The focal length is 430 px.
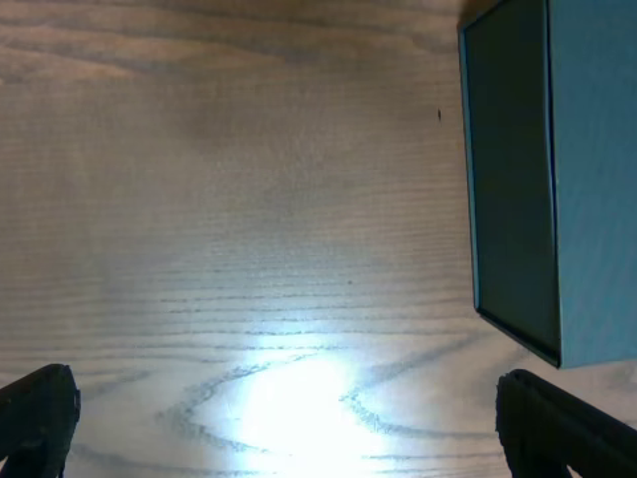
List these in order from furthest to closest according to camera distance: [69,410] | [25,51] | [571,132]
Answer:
[25,51] → [571,132] → [69,410]

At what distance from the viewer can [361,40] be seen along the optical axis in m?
0.26

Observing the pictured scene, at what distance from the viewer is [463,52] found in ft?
0.86

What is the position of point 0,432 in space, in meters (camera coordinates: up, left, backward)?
(-0.032, 0.053, -0.067)

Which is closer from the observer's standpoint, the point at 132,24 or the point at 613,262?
the point at 613,262

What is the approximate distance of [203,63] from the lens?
0.25 metres

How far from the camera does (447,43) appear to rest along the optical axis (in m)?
0.26

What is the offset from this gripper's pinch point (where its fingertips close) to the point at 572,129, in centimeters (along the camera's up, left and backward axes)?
(8.1, -11.7, -9.9)

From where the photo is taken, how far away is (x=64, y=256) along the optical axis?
25.0cm

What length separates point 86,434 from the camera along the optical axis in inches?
10.51

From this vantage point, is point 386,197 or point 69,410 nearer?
point 69,410

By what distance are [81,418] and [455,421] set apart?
249 mm

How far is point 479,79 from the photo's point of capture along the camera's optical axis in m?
0.25

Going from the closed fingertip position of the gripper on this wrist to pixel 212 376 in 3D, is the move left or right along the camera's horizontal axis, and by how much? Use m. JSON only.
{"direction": "left", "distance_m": 0.060}

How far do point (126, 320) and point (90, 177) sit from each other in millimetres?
90

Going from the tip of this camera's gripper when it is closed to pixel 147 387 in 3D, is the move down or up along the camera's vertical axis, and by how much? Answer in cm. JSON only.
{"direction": "down", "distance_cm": 6.1}

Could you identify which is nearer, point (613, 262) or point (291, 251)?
point (613, 262)

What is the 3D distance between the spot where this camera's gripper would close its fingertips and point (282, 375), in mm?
193

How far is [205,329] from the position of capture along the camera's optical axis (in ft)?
0.88

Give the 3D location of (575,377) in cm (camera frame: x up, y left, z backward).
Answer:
(-9.6, -17.8, -31.0)

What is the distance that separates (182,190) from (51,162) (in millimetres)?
78

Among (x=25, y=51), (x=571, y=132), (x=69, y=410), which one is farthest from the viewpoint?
(x=25, y=51)

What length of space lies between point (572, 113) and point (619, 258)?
0.229 ft

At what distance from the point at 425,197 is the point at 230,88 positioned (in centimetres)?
13.6

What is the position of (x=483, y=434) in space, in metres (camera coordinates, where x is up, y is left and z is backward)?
(-0.136, -0.114, -0.306)

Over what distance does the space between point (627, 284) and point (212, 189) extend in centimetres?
21.8

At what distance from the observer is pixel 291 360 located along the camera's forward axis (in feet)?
0.91
